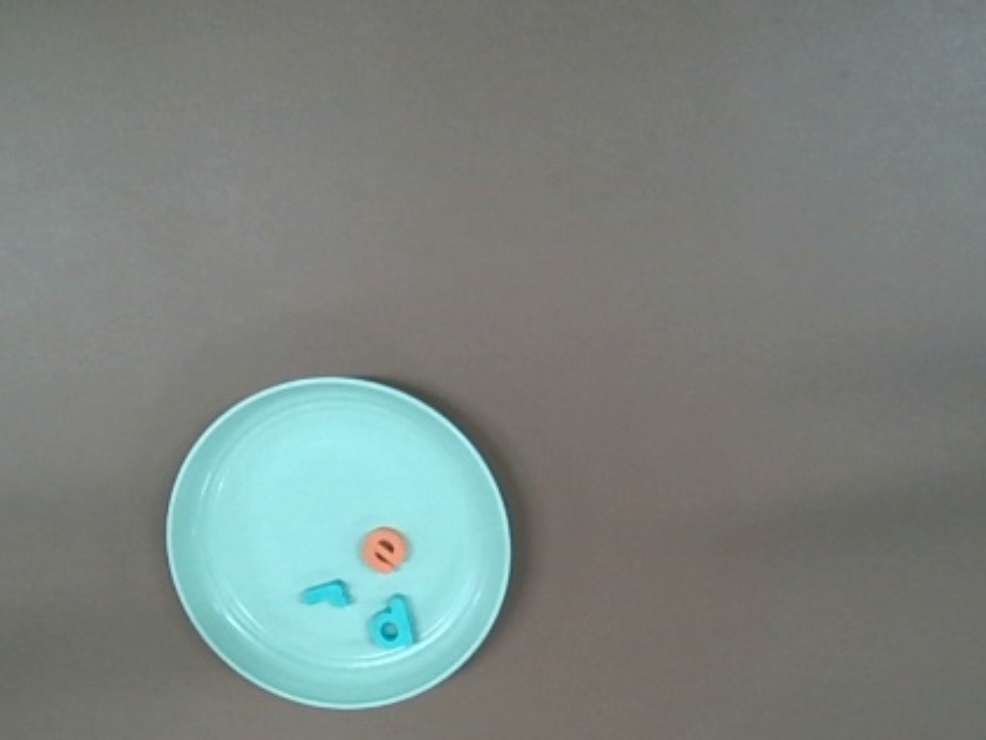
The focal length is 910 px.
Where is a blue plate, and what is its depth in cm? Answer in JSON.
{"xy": [322, 462], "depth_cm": 52.7}
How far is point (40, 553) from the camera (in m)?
0.562
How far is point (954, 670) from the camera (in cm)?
52.3
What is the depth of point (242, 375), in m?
0.524
